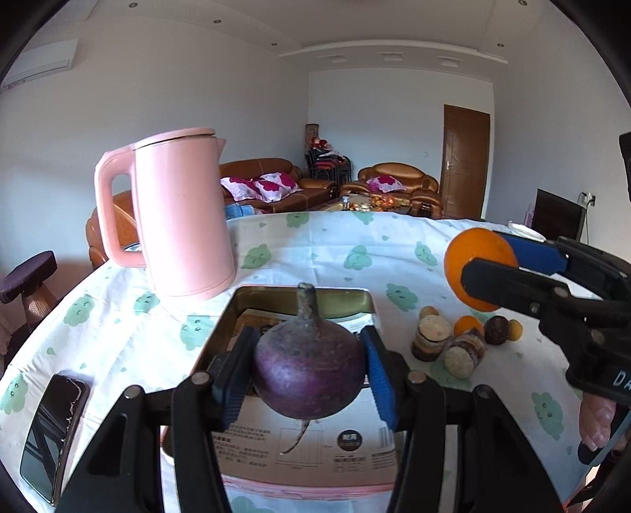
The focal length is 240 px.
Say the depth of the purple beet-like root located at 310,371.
8.3 centimetres
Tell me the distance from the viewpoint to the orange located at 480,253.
9.4 centimetres
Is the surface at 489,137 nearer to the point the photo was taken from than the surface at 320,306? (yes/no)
no
